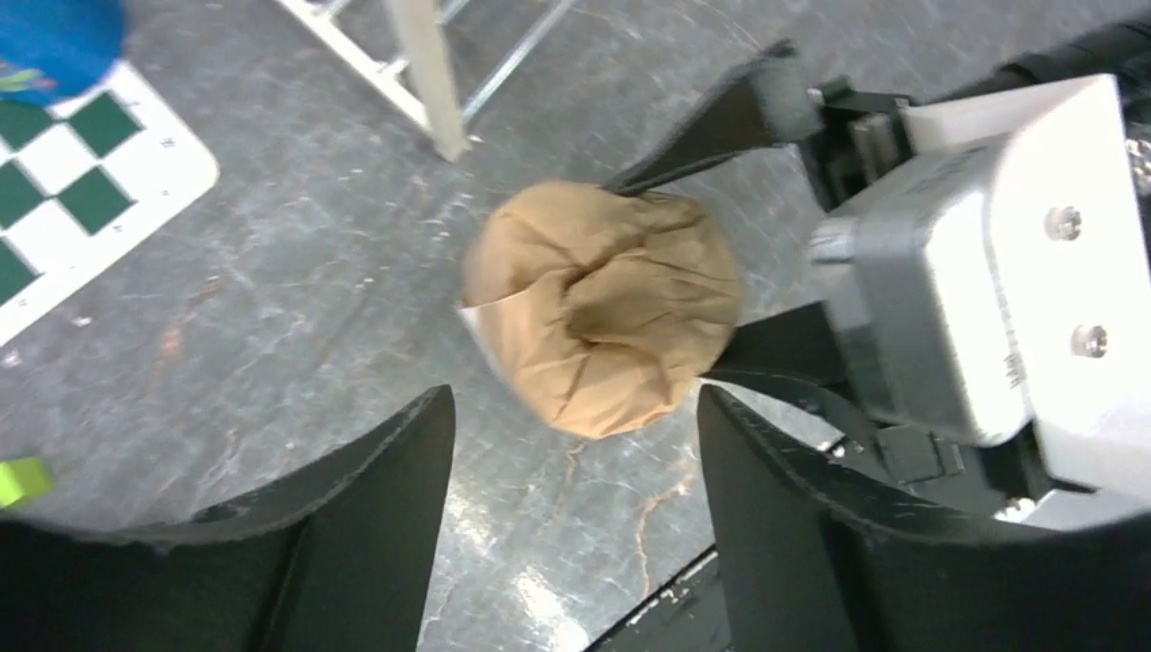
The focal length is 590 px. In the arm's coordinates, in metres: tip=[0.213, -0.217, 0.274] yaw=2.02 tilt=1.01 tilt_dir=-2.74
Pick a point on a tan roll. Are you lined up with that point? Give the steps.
Tan roll: pixel (604, 306)
Where the gripper would land if it went straight down: (564, 402)
Offset right in the picture ≈ 0.015 m
Offset up in the picture ≈ 0.036 m
Picture right, in the arm's axes = (cos(yaw), sin(yaw)) = (cos(2.02), sin(2.02)) = (-0.434, 0.901)
Picture up, in the arm's axes = (-sin(yaw), cos(yaw)) = (-0.901, -0.434)
Move = offset right * picture right + offset up * picture up = 0.015 * (-0.434, 0.901) + 0.036 * (-0.901, -0.434) = (-0.039, -0.002) m
New position = tip + move = (0.213, -0.217) + (-0.039, -0.002) = (0.174, -0.219) m
Distance to move = sqrt((-0.039)^2 + (-0.002)^2) = 0.039 m
Lined up (within 0.02 m)? 0.039 >= 0.02, so no
